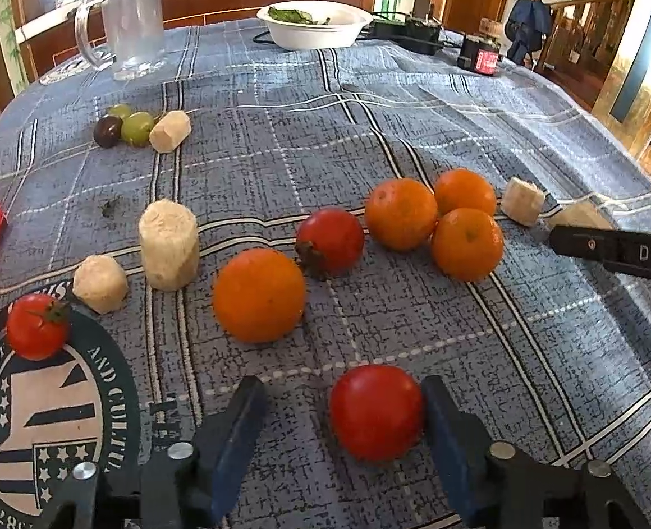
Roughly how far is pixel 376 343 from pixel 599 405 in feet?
0.383

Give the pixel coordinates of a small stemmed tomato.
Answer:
(37,326)

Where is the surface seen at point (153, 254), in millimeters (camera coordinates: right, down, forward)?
(-71, -5, 130)

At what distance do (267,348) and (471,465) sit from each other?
9.0 cm

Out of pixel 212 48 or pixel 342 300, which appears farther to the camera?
pixel 212 48

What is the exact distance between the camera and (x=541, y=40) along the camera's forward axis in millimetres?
2185

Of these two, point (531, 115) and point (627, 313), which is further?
point (531, 115)

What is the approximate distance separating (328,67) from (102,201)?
0.807 feet

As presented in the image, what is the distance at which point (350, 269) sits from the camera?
0.165m

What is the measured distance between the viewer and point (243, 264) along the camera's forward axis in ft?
0.406

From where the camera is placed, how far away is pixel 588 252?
14.6 centimetres

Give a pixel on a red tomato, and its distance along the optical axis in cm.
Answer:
(376,412), 9.5 cm

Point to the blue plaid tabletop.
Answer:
(471, 111)

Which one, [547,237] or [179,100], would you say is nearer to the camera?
[547,237]

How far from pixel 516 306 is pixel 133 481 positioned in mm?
174

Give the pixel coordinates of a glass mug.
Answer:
[134, 24]

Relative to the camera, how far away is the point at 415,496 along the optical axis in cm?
9.7

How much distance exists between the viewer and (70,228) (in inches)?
6.85

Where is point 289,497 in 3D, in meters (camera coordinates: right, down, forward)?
(-0.013, 0.077, 0.096)

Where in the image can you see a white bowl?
(315, 24)

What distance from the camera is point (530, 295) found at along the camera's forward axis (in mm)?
159

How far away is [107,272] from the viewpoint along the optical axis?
0.441 ft
